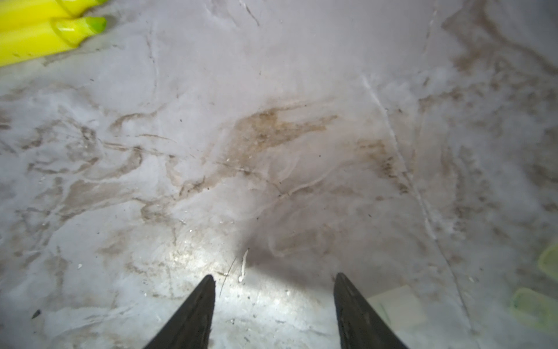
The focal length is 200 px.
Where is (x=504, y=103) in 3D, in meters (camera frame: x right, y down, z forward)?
(0.112, -0.032, 0.095)

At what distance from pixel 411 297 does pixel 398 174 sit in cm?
6.1

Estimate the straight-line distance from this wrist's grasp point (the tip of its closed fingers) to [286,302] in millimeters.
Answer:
27

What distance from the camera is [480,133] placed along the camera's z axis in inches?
3.81

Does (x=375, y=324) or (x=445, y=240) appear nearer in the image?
(x=375, y=324)

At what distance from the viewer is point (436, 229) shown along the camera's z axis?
3.96 inches

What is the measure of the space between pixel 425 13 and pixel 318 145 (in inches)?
3.16

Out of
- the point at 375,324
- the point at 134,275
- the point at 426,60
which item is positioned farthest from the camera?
the point at 134,275

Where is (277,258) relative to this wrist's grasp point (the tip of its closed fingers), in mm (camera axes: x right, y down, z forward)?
(2, -4, 17)

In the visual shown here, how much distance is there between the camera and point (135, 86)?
11.9 centimetres

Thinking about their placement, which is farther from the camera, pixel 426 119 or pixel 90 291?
pixel 90 291

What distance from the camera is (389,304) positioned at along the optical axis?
105 mm

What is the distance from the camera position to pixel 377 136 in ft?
0.338

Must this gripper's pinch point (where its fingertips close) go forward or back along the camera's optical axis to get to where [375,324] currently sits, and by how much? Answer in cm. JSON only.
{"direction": "back", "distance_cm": 3.0}

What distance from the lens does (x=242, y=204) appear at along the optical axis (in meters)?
0.113

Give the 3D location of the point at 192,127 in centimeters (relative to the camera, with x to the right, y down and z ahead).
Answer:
(-4.8, -2.5, 11.5)

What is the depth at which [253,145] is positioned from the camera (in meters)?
0.111

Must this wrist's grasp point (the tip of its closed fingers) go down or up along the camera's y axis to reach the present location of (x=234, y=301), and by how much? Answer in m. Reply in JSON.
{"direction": "down", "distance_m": 0.021}

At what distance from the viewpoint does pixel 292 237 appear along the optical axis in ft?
0.362

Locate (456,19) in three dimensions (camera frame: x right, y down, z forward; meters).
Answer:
(0.090, -0.071, 0.097)

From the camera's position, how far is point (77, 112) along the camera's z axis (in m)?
0.124

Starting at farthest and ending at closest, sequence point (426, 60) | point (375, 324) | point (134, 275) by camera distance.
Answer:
point (134, 275) > point (426, 60) > point (375, 324)

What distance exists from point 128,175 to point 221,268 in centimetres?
7.9

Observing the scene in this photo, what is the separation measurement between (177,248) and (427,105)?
0.158 metres

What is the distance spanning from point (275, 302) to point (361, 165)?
0.087 m

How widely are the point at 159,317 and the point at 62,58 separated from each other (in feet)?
0.542
